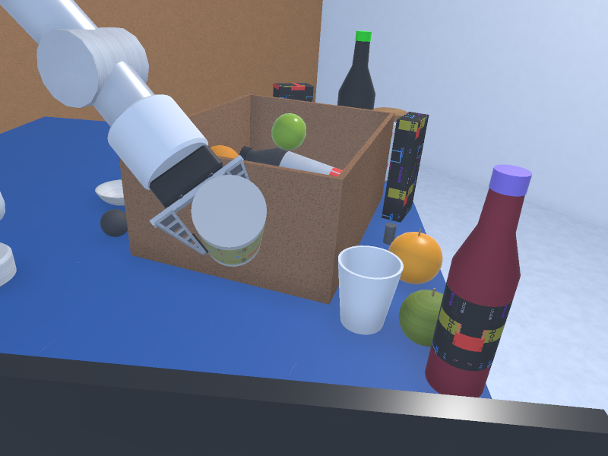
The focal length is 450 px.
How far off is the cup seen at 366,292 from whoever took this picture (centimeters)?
Approx. 49.7 cm.
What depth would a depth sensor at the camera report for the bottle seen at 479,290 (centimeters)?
Approx. 39.6 cm.
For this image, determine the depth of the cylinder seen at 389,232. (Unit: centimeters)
Approx. 73.1 cm.
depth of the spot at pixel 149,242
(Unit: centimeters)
Approx. 63.8 cm.
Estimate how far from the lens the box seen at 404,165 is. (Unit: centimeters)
Approx. 77.5 cm.
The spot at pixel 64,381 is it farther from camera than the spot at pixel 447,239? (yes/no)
No.
